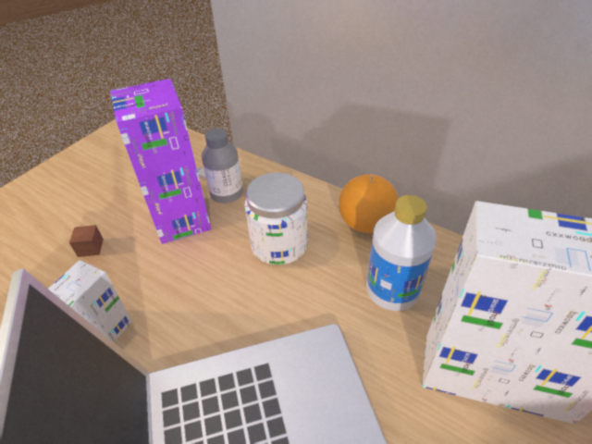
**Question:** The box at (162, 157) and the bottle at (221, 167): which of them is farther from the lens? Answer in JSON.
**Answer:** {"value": "bottle"}

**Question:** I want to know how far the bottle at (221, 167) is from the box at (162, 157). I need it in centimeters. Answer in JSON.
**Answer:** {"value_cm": 11.0}

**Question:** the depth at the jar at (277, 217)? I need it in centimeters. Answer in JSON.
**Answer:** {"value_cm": 50.3}

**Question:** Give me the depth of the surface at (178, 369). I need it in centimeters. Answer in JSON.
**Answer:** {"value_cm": 45.6}

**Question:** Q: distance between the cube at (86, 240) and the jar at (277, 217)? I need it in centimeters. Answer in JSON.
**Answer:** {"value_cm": 25.9}

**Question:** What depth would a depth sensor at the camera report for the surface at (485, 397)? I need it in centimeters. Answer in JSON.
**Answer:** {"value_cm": 42.8}

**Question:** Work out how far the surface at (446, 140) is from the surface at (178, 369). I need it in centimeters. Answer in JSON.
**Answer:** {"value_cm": 62.7}

